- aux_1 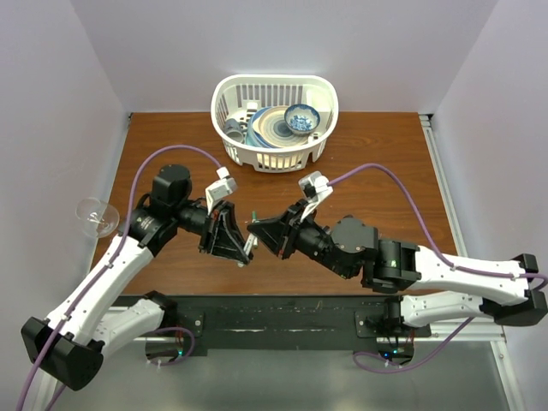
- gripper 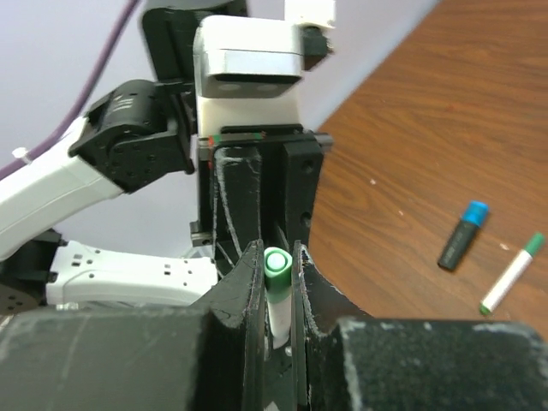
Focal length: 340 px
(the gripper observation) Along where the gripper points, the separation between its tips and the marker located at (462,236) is 174 mm.
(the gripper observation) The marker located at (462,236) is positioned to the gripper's right.
